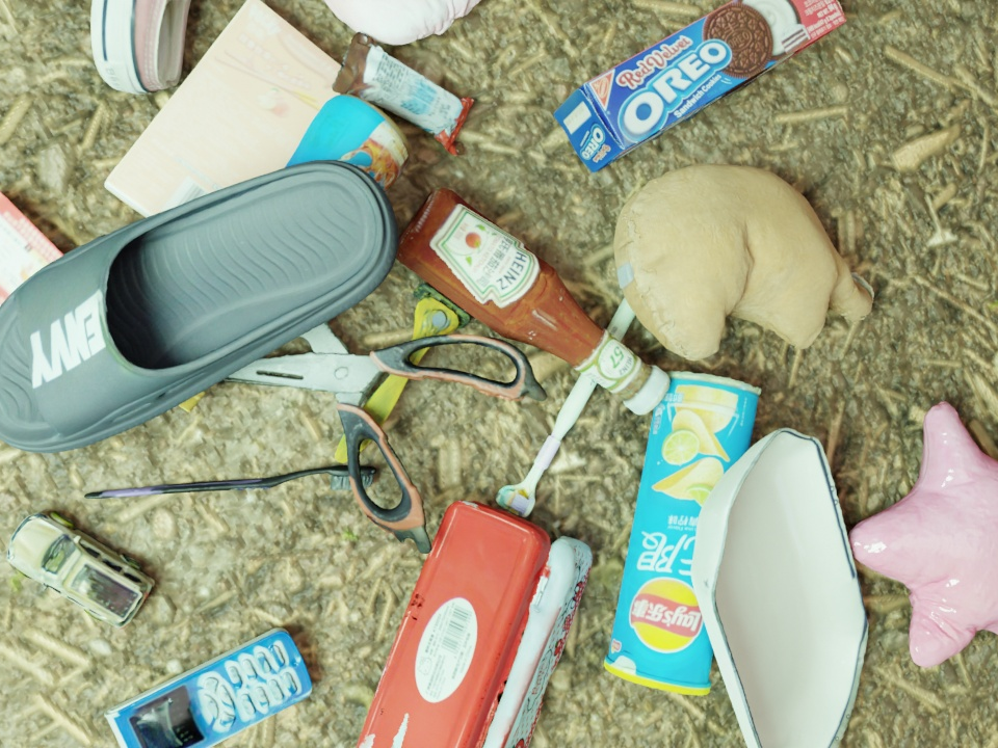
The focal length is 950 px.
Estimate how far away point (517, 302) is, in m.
0.611
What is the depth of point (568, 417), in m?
0.663
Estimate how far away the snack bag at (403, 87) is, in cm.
63.6
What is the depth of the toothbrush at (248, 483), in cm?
62.3
